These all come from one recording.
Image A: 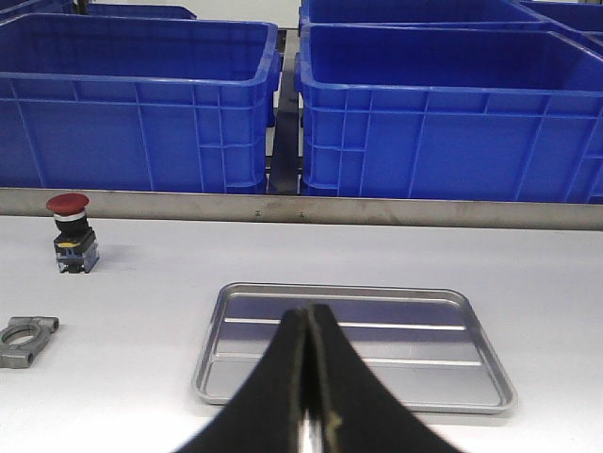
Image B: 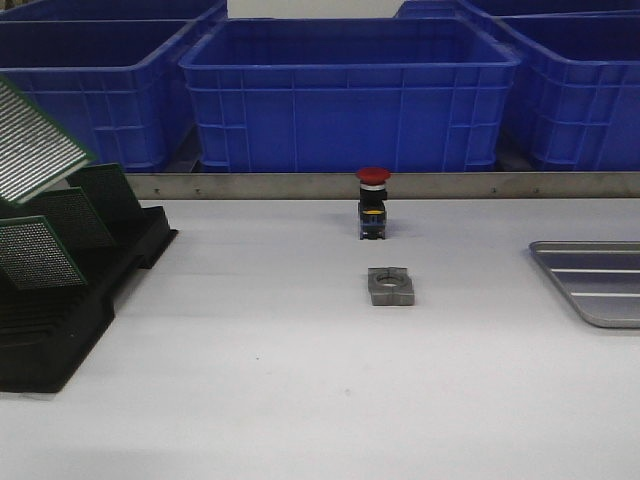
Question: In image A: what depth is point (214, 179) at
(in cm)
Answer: Approximately 59.3 cm

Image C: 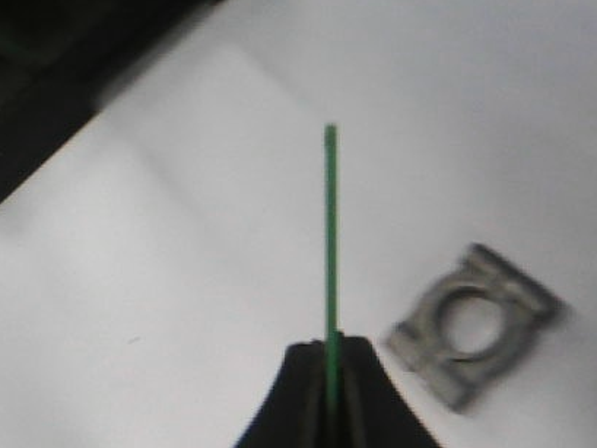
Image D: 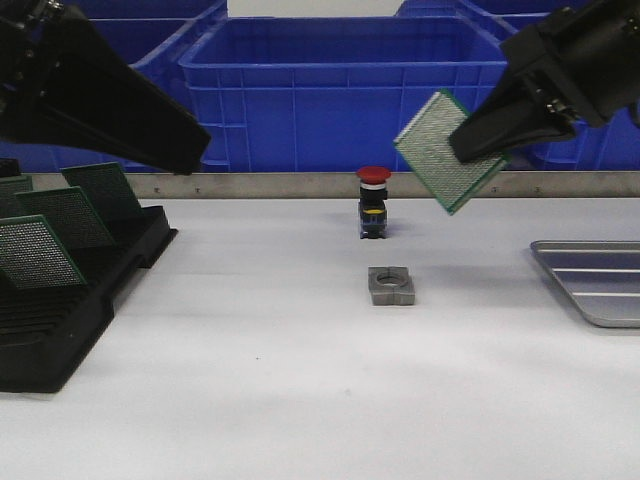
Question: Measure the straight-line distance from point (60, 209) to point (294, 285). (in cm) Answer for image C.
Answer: Approximately 14.5 cm

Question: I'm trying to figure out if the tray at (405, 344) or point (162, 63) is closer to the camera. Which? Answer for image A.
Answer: The tray at (405, 344)

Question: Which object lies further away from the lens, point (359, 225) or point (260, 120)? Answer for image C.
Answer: Point (260, 120)

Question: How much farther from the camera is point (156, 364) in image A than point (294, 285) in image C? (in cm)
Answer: 6.5 cm

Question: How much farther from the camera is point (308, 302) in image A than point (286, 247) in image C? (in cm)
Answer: 13.2 cm

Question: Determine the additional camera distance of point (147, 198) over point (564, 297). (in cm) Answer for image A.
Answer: Approximately 12.9 cm

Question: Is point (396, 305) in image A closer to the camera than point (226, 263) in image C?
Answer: No

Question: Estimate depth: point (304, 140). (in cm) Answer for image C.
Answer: Approximately 33.7 cm

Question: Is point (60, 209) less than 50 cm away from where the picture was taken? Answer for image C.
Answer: Yes

